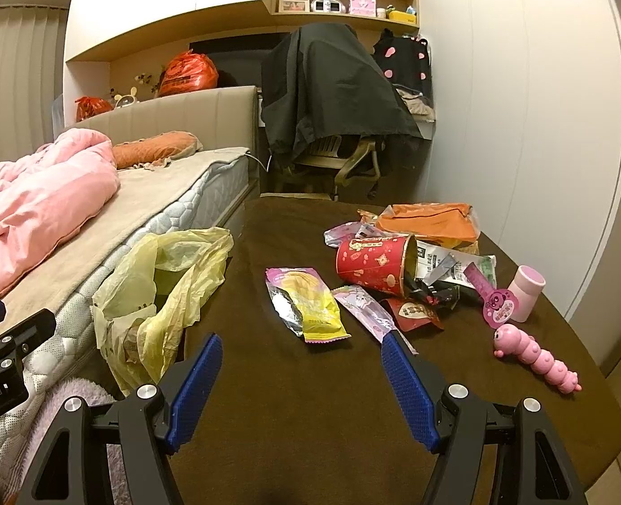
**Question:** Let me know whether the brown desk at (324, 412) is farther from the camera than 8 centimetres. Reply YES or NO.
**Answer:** YES.

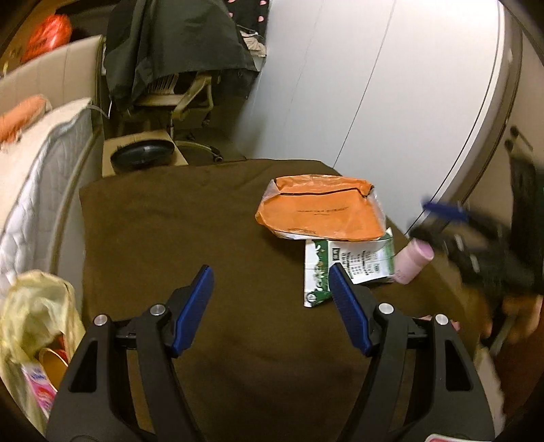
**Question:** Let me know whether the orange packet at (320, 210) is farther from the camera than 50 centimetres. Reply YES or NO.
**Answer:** NO.

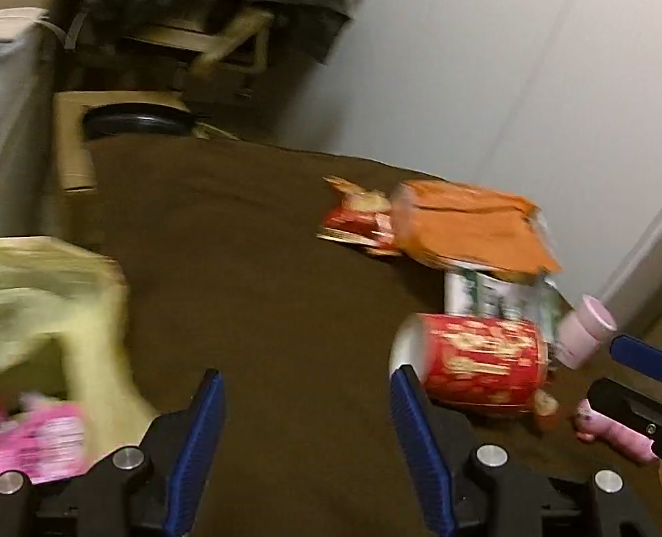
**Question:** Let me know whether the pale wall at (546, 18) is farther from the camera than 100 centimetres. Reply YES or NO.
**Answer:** NO.

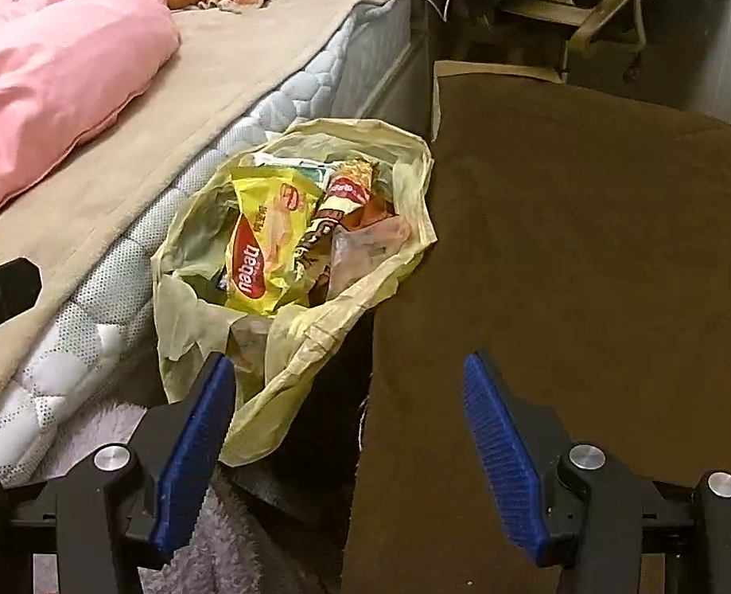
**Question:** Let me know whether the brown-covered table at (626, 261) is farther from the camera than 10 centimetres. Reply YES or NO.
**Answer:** YES.

